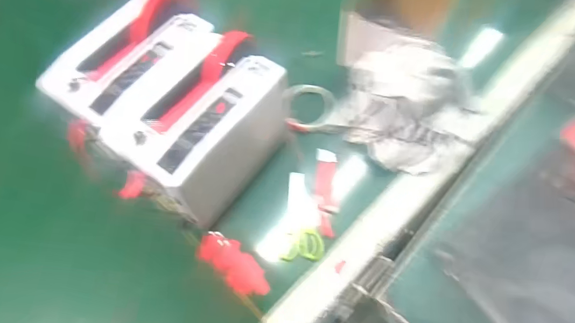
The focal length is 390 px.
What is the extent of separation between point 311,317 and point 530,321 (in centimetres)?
24.4

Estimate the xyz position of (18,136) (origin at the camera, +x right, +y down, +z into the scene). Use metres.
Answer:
(-0.985, -0.092, 1.418)

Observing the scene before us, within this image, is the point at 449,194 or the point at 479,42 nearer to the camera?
the point at 449,194

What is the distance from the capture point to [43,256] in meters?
1.401

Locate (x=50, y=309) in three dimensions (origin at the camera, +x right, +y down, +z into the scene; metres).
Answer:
(-0.826, 0.515, 1.349)

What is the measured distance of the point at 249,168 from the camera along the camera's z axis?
0.582 m

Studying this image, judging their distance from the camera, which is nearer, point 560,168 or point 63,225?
point 560,168

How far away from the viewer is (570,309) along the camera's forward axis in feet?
1.162

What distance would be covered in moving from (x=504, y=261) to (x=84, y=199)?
143.2 cm

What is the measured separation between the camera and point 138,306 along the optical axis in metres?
1.411

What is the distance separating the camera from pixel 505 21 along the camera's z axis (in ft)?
2.617

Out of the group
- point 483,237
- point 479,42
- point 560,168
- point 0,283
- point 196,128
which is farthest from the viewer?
point 0,283

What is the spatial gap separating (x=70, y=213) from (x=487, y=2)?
147.4cm

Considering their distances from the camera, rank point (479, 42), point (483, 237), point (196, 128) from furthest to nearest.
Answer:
point (479, 42), point (196, 128), point (483, 237)

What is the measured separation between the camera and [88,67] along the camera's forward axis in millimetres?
525

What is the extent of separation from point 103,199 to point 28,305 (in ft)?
1.405

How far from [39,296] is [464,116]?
4.877ft

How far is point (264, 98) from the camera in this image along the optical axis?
500 millimetres

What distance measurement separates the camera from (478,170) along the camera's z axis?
1.911 feet

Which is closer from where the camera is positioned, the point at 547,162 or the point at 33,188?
the point at 547,162

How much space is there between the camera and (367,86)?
0.566 metres

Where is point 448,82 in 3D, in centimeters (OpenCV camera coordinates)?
(21.9, -10.7, 52.6)

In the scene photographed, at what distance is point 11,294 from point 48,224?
0.852 ft
